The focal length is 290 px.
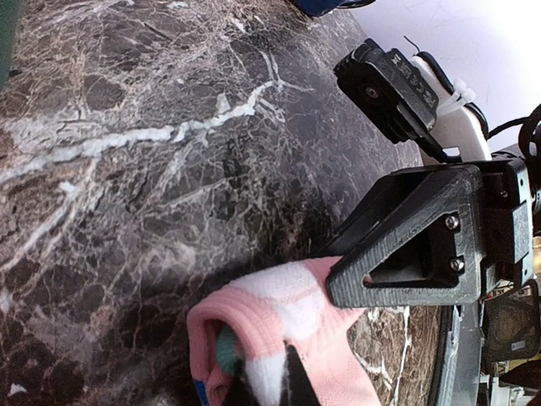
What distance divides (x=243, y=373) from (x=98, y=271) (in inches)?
2.05

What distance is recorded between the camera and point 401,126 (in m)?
0.139

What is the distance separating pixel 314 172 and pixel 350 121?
97 mm

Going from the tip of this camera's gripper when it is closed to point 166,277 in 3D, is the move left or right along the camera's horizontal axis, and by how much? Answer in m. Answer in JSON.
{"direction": "left", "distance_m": 0.035}

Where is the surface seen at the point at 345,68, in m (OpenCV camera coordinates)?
(0.042, -0.070, 0.134)

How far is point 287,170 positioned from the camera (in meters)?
0.156

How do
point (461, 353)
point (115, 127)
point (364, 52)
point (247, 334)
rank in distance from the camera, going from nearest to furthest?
point (247, 334) → point (115, 127) → point (364, 52) → point (461, 353)

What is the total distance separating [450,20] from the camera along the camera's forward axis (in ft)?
1.322

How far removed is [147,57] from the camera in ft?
0.360

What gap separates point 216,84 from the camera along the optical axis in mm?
136

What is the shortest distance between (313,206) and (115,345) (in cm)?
12.3

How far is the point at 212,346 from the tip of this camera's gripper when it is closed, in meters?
0.025

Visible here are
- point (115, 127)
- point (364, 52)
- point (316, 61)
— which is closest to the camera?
point (115, 127)

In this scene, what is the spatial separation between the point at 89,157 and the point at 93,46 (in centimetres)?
5.0

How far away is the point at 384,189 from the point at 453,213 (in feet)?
0.164

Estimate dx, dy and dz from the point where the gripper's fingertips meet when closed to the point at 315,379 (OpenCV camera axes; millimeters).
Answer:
(20, 21, 16)

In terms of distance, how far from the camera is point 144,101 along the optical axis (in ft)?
0.342

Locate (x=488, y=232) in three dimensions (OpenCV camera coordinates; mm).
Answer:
(113, 14, 115)

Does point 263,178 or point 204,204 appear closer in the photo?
point 204,204

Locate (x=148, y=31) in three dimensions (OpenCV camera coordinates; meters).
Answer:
(-0.054, -0.081, 0.113)

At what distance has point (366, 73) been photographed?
0.409 ft

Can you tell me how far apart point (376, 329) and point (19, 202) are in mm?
211

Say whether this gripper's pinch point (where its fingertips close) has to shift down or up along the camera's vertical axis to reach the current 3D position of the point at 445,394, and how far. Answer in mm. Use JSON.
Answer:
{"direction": "down", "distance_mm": 195}

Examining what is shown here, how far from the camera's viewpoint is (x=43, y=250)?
6.7 cm

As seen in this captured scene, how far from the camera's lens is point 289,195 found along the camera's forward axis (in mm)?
152

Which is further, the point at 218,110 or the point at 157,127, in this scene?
the point at 218,110

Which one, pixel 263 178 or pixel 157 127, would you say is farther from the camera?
pixel 263 178
